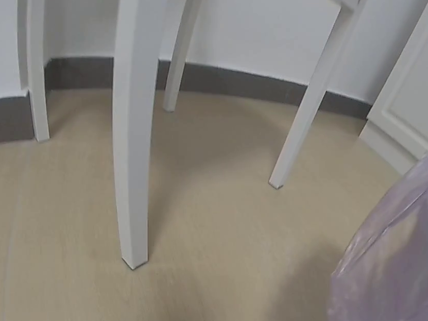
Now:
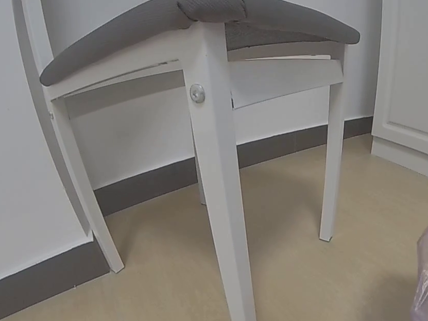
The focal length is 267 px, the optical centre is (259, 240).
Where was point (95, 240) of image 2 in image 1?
[27, 96]
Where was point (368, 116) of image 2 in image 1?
[370, 102]
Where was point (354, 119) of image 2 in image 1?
[354, 99]
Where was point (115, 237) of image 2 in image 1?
[52, 105]
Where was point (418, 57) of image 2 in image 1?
out of view
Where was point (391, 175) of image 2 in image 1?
[369, 161]
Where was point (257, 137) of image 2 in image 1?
[247, 70]
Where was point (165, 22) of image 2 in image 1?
out of view
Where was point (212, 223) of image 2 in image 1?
[117, 48]
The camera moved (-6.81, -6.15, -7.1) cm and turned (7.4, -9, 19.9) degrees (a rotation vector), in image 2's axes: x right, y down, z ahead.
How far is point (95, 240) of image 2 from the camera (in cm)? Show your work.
Match in image 1: (27, 96)
Lens distortion: too large to triangulate
Estimated depth ≈ 50.8 cm
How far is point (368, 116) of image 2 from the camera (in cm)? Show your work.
Match in image 1: (370, 102)
Lens distortion: too large to triangulate
Estimated depth ≈ 124.2 cm
